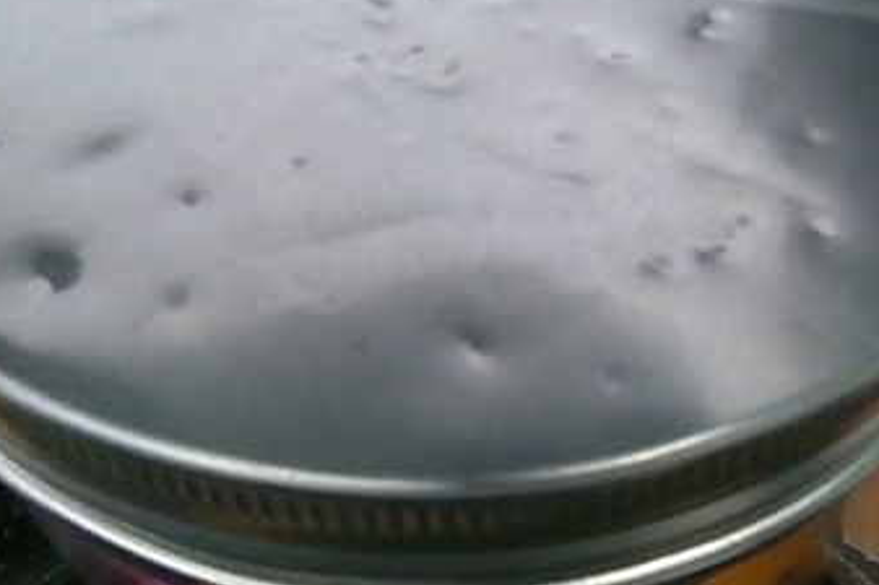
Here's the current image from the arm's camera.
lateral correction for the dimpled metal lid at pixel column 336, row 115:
left 0.4 centimeters
